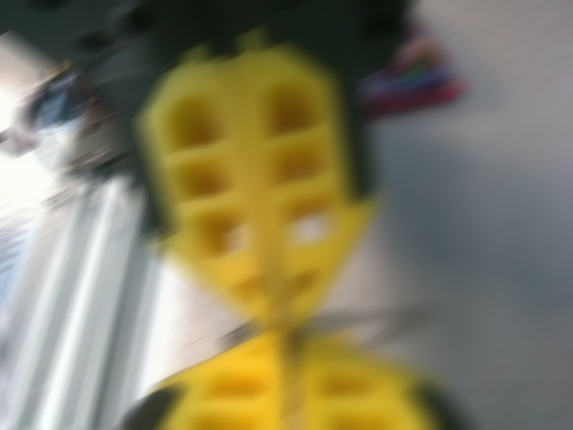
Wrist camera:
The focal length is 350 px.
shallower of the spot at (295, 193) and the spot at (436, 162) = The spot at (295, 193)
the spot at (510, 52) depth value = 40 cm
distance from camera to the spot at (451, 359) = 25 cm
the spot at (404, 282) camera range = 28 cm
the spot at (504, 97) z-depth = 37 cm
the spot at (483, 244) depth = 29 cm
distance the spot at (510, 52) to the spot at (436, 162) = 19 cm
